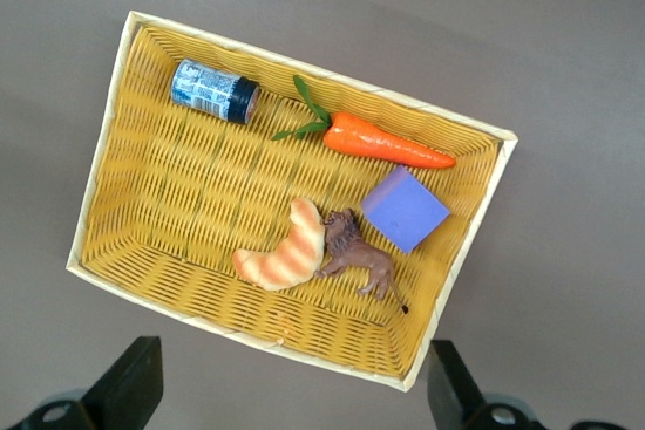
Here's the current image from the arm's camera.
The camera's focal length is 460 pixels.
Q1. What would you say the width of the yellow basket at [188, 185] is? No need to be exact.
A1. 38 cm

Q2. What would you say the width of the purple block at [401, 206] is? No need to be exact.
A2. 7 cm

Q3. Along the viewing direction, how far away is the yellow basket at [188, 185]? No need to be exact.
A3. 52 cm

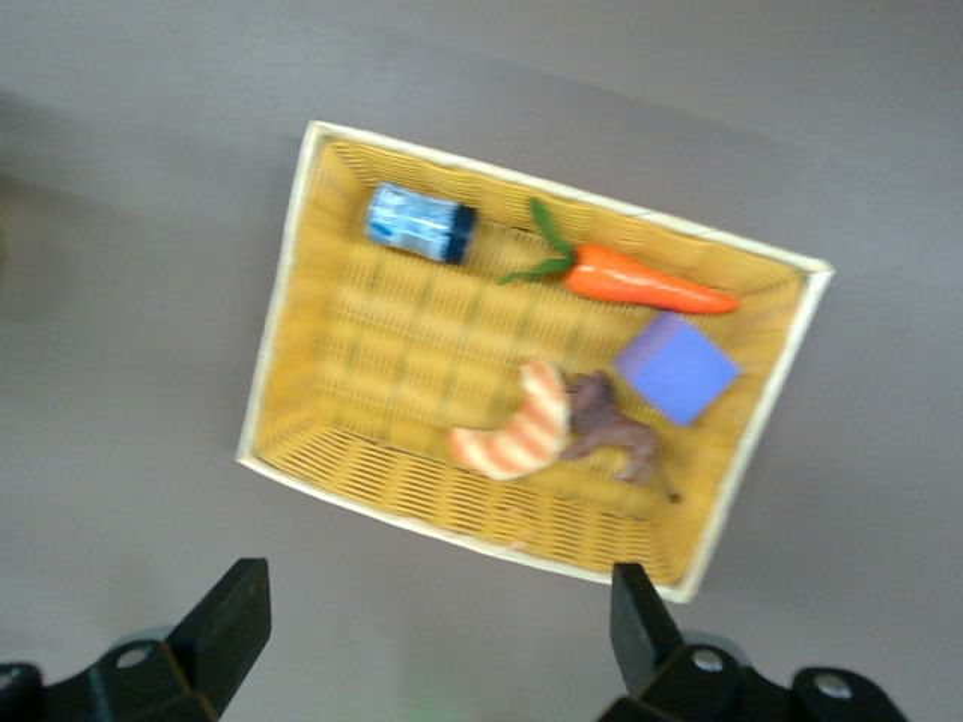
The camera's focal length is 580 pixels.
Q4. Along the viewing direction, how far away is the purple block at [670, 361]? No need to be exact.
A4. 44 cm

